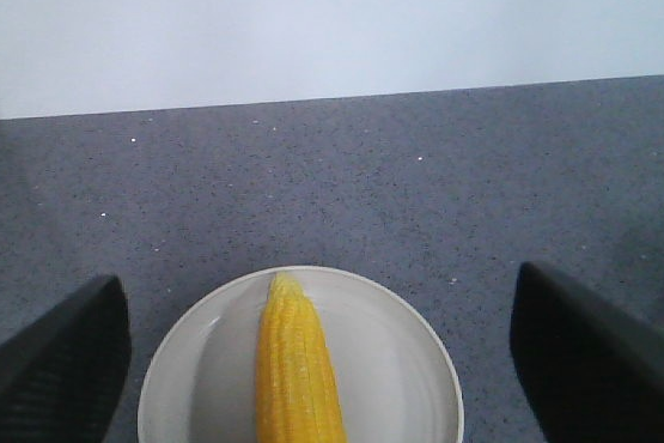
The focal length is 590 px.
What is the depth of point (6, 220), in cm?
50.9
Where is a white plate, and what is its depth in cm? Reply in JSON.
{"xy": [397, 378], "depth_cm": 39.0}
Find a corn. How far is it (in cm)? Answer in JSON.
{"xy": [302, 435], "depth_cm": 32.5}
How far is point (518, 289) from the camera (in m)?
0.115
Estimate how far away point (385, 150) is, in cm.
58.4
